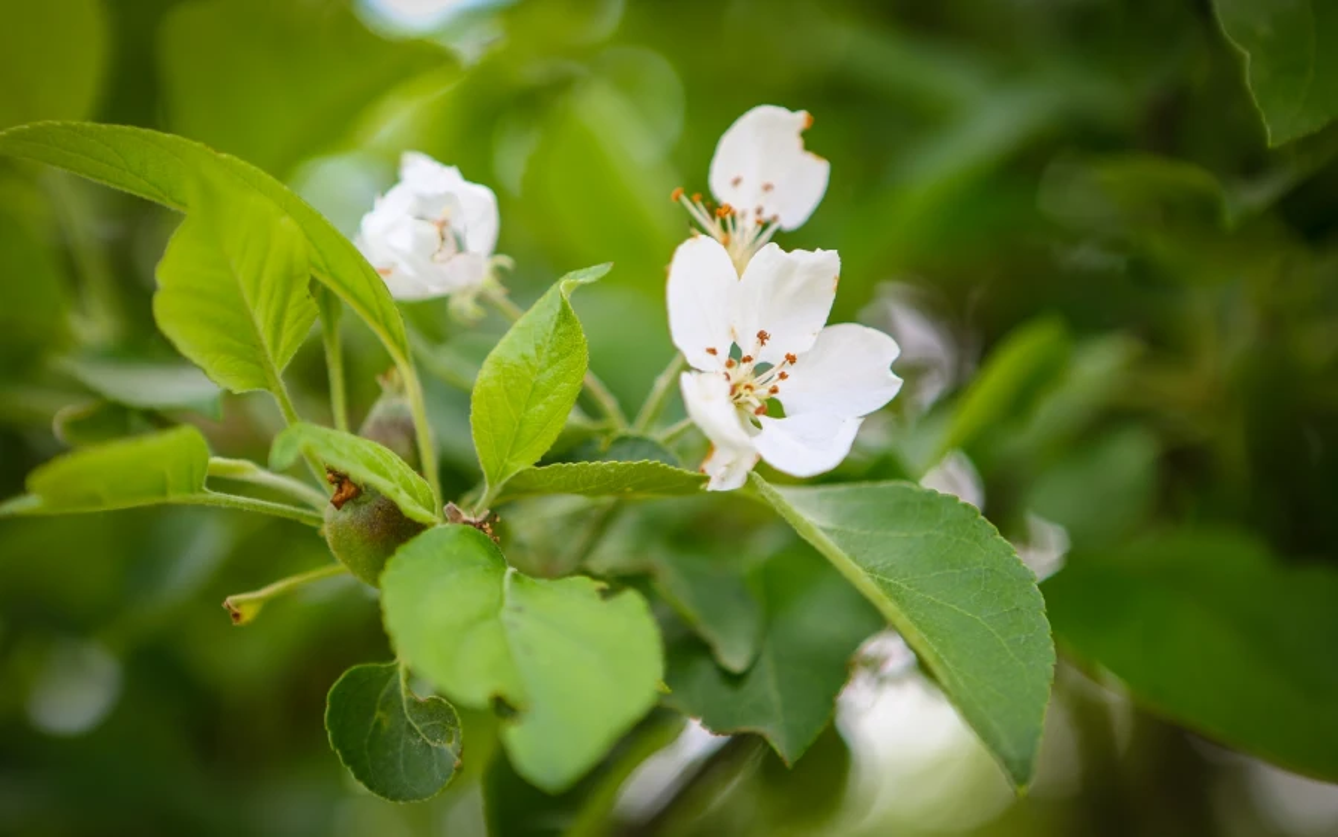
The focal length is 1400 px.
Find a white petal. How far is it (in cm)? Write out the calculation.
Pixel: (702, 301)
Edge pixels: (700, 235), (703, 369)
Size in the image = sqrt((703 - 700)^2 + (369 - 235)^2) = 134 px
Real size ≈ 1.9 cm
Depth = focal length * real size / size in the image = 1400 * 1.9 / 134 = 19.9 cm
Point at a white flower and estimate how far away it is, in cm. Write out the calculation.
Pixel: (773, 359)
Edge pixels: (702, 237), (833, 466)
Size in the image = sqrt((833 - 702)^2 + (466 - 237)^2) = 264 px
Real size ≈ 3.8 cm
Depth = focal length * real size / size in the image = 1400 * 3.8 / 264 = 20.2 cm
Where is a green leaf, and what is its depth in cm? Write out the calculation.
Pixel: (943, 599)
Edge pixels: (755, 474), (1044, 715)
Size in the image = sqrt((1044 - 755)^2 + (715 - 474)^2) = 376 px
Real size ≈ 5.0 cm
Depth = focal length * real size / size in the image = 1400 * 5.0 / 376 = 18.6 cm
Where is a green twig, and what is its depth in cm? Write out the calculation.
Pixel: (251, 506)
Edge pixels: (174, 497), (324, 518)
Size in the image = sqrt((324 - 174)^2 + (518 - 497)^2) = 151 px
Real size ≈ 2.1 cm
Depth = focal length * real size / size in the image = 1400 * 2.1 / 151 = 19.5 cm
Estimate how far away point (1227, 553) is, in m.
0.276
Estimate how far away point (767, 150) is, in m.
0.230
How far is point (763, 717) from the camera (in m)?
0.211
